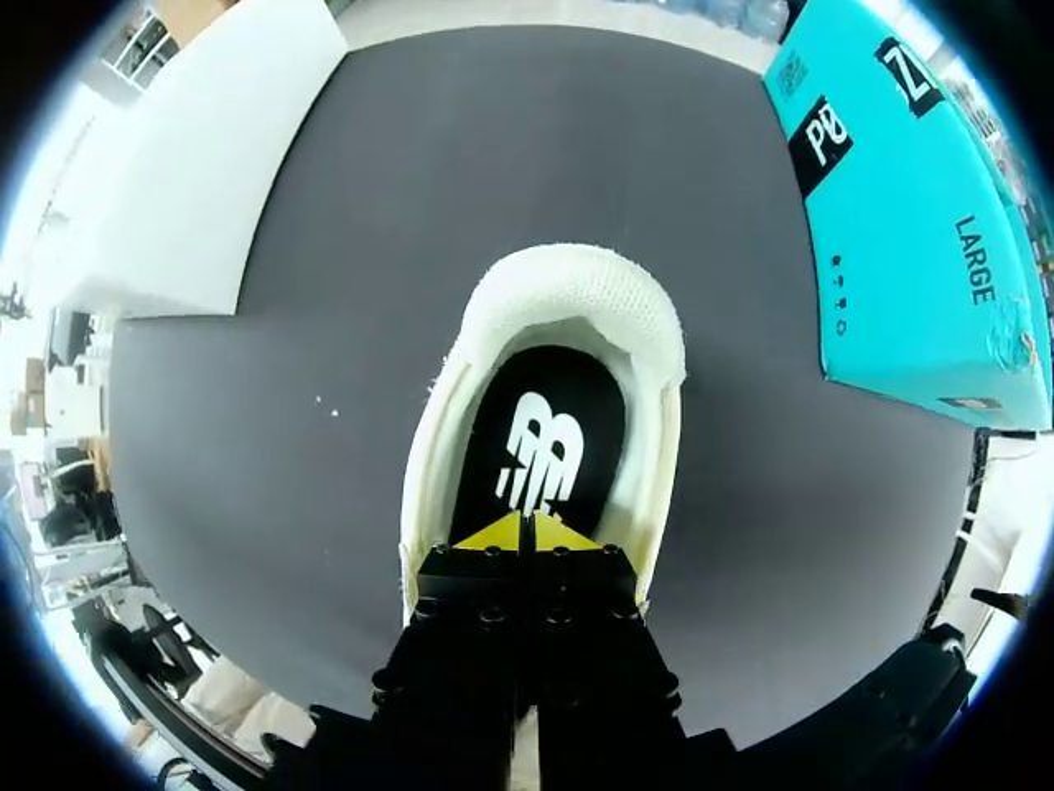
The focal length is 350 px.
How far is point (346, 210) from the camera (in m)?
0.185
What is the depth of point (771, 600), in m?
0.160
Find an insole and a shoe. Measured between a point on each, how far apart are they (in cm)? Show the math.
Insole: at (544, 452), depth: about 13.0 cm
Shoe: at (550, 416), depth: about 12.9 cm
Gap in the image plane: about 1.4 cm
Depth gap = 13.0 - 12.9 = 0.1 cm
Total distance = sqrt(gap in the image plane^2 + depth gap^2) = sqrt(1.4^2 + 0.1^2) = 1.4 cm
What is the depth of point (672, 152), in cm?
17.2
